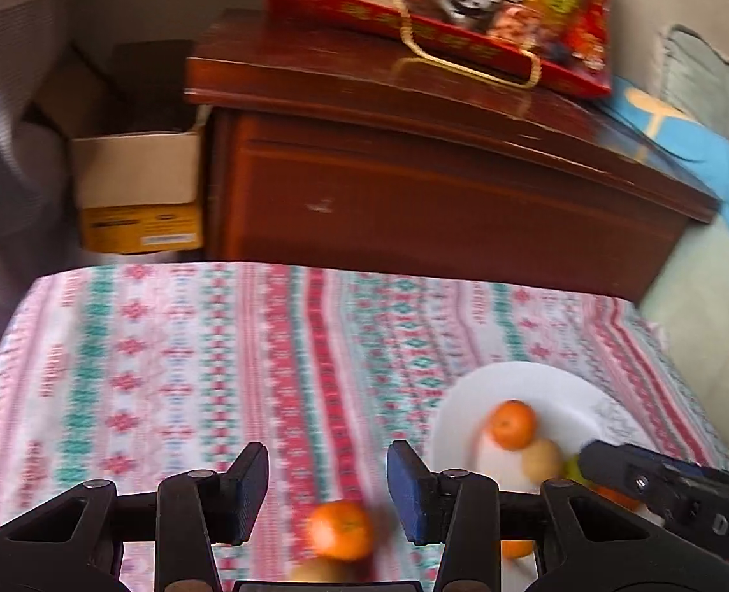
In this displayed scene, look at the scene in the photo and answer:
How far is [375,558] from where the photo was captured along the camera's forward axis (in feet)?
0.708

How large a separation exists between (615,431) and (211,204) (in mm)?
346

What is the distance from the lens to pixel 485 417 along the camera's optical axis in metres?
0.299

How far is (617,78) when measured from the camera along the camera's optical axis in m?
0.554

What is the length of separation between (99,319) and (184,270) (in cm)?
6.8

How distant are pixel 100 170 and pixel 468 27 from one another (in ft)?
1.316

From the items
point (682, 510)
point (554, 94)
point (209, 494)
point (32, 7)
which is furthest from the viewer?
point (554, 94)

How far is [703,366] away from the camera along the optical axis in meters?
0.400

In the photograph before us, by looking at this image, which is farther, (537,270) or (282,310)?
(537,270)

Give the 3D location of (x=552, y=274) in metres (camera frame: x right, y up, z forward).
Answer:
(0.175, 0.022, 0.418)

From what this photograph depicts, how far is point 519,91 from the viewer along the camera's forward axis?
1.347 ft

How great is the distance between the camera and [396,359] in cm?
32.6

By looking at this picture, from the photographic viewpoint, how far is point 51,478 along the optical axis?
0.195 m

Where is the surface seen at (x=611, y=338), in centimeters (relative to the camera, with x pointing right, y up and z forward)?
(24.5, -3.7, 42.5)

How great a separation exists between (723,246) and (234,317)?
47.1 centimetres

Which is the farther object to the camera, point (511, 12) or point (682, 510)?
point (511, 12)

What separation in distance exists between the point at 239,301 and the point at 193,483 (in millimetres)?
238

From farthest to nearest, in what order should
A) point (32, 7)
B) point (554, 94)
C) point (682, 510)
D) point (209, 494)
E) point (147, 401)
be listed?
point (554, 94) > point (32, 7) > point (147, 401) > point (682, 510) > point (209, 494)

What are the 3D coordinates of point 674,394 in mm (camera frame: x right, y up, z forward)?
(301, -86, 381)

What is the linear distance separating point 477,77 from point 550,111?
8.0 cm

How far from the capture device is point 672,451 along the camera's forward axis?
1.072 ft

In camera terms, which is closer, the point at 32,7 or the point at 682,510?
the point at 682,510

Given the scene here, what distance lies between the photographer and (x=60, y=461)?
0.669ft
